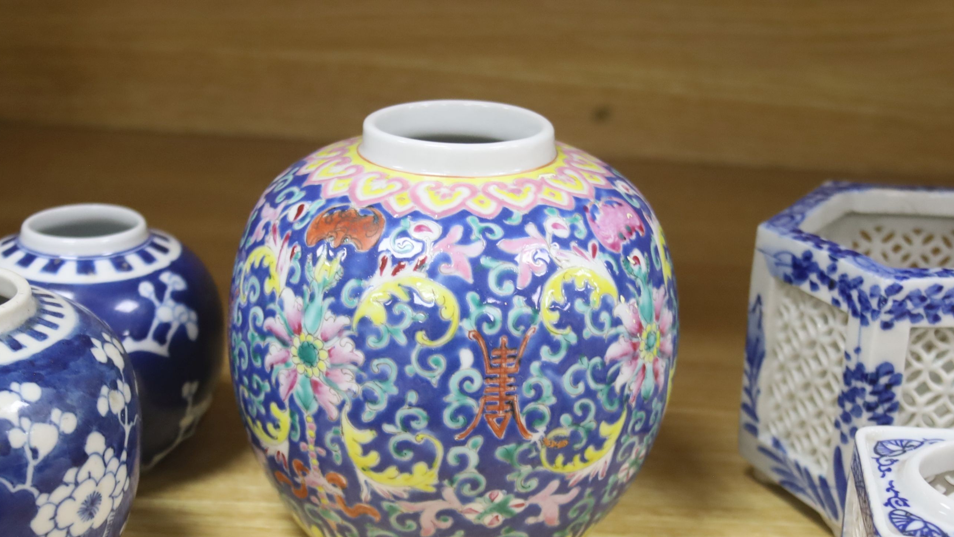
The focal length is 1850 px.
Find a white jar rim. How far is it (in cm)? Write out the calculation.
Position in the image: (459, 138)
Endpoints: (363, 135), (554, 140)
Size in the image = √((554 − 363)² + (140 − 135)²) = 191 px
True size ≈ 6.8 cm
Distance from the camera = focal length × true size ÷ size in the image = 1850 × 6.8 ÷ 191 = 65.9 cm
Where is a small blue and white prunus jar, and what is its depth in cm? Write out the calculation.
Position in the image: (132, 305)
Endpoints: (54, 210), (209, 404)
Size in the image = √((209 − 54)² + (404 − 210)²) = 248 px
True size ≈ 9.7 cm
Distance from the camera = focal length × true size ÷ size in the image = 1850 × 9.7 ÷ 248 = 72.4 cm
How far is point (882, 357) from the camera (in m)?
0.68
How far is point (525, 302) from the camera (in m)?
0.61
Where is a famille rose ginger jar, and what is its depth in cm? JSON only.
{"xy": [452, 340], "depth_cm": 61.3}
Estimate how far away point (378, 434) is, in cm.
62.7
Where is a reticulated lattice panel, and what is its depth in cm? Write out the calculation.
Position in the image: (806, 372)
Endpoints: (803, 291), (806, 459)
Size in the image = √((806 − 803)² + (459 − 291)²) = 168 px
True size ≈ 6.5 cm
Distance from the camera = focal length × true size ÷ size in the image = 1850 × 6.5 ÷ 168 = 71.6 cm
